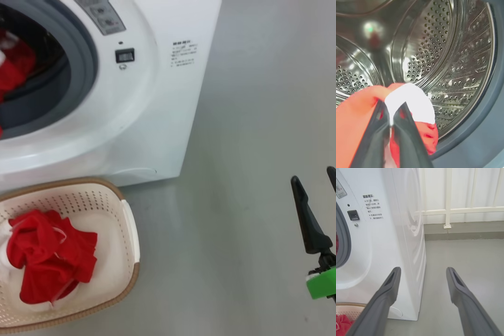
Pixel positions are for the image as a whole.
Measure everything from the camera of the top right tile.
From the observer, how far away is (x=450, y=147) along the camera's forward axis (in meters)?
0.285

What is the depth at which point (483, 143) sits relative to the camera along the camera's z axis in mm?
256

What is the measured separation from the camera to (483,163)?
0.783ft

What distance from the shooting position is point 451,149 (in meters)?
0.282

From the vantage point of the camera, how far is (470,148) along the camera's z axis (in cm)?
26.6

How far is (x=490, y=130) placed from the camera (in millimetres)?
256
